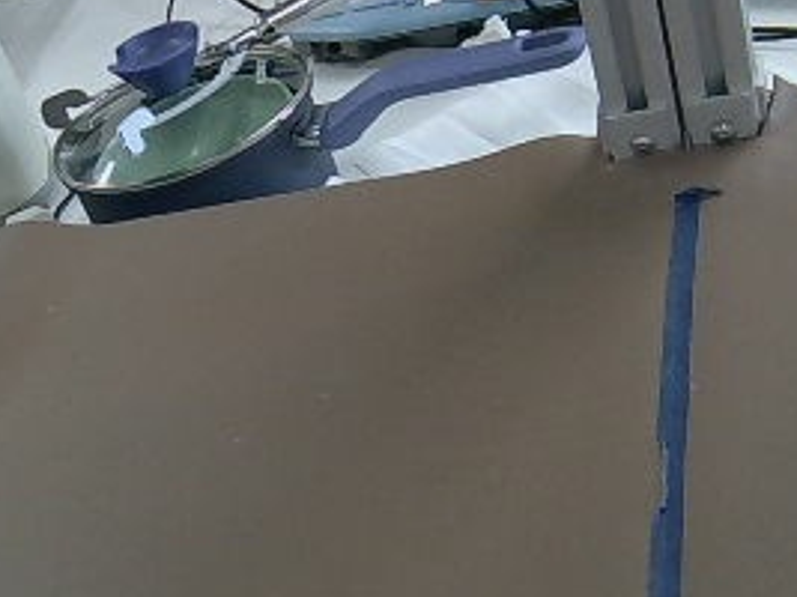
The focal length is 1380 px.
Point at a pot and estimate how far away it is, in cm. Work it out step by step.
Position in the image: (246, 132)
Opposite edges: (54, 152), (567, 65)
Size in the image = √((567 - 54)² + (152 - 65)²) = 520 px
Real size ≈ 31.3 cm
Distance from the camera = focal length · real size / size in the image = 1380 · 31.3 / 520 = 83.1 cm
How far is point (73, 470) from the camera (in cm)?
58.5
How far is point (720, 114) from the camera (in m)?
0.57
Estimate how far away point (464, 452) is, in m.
0.50
